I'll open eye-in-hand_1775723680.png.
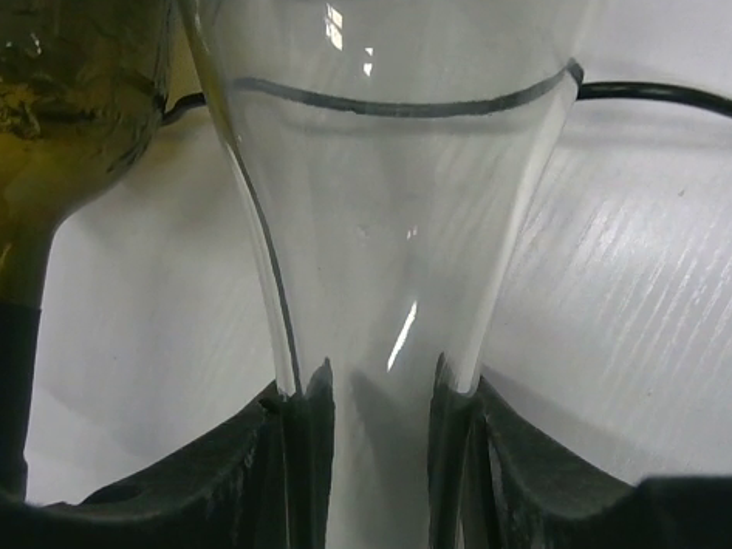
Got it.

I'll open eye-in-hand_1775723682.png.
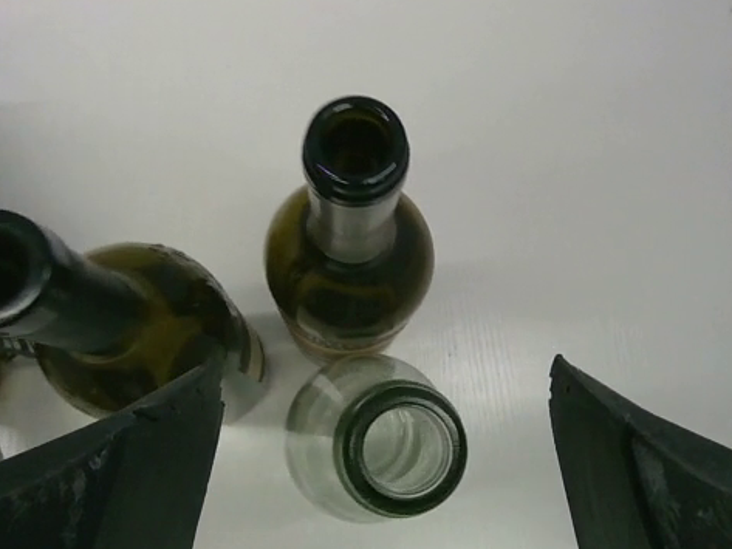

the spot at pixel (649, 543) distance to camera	9 centimeters
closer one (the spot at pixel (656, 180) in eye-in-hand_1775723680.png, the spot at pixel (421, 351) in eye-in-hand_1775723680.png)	The spot at pixel (656, 180) in eye-in-hand_1775723680.png
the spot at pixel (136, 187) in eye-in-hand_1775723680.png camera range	19 centimeters
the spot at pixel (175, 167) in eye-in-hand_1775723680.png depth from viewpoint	19 centimeters
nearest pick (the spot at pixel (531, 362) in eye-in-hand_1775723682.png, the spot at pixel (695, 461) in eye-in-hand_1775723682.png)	The spot at pixel (695, 461) in eye-in-hand_1775723682.png
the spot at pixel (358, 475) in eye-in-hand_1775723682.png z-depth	13 centimeters
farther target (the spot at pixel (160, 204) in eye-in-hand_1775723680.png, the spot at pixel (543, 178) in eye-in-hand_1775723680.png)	The spot at pixel (160, 204) in eye-in-hand_1775723680.png
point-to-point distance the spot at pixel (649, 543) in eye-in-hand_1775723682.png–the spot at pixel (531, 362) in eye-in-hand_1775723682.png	37 centimeters
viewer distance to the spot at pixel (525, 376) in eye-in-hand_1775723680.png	15 centimeters
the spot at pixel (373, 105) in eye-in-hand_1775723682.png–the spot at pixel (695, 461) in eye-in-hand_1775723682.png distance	11 centimeters
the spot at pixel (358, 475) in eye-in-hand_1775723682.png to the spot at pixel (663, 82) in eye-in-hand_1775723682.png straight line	50 centimeters
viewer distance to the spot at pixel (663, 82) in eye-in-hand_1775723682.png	51 centimeters
